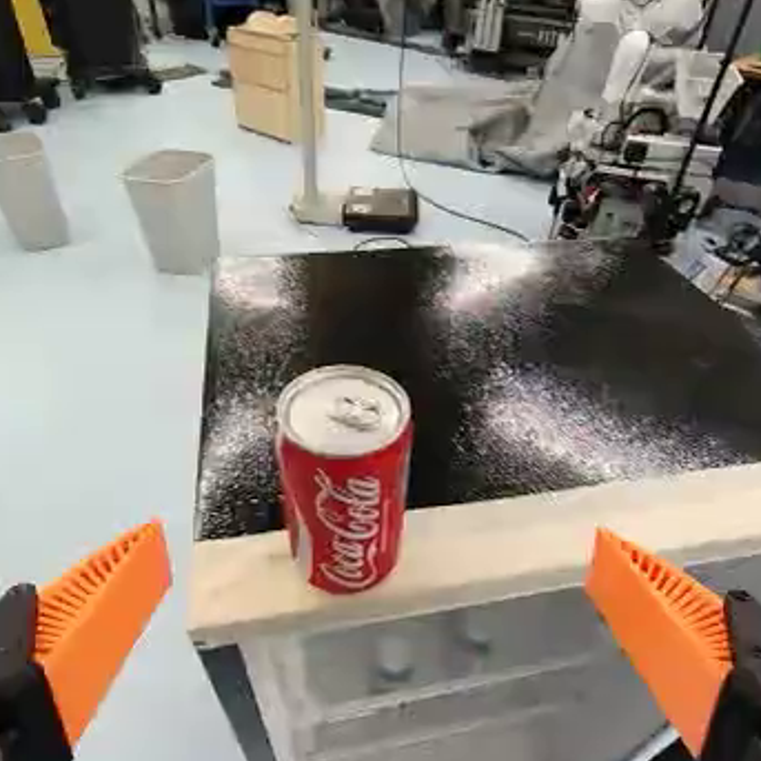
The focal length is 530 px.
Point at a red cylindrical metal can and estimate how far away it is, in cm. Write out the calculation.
Pixel: (347, 482)
Opposite edges: (280, 479), (407, 479)
Size in pixels = 407 − 280 = 127 px
Physical size ≈ 5.8 cm
Depth = focal length × physical size ÷ size in pixels = 530 × 5.8 ÷ 127 = 24.2 cm
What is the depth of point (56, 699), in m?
0.117
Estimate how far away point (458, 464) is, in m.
0.345
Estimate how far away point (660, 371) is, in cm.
42.4
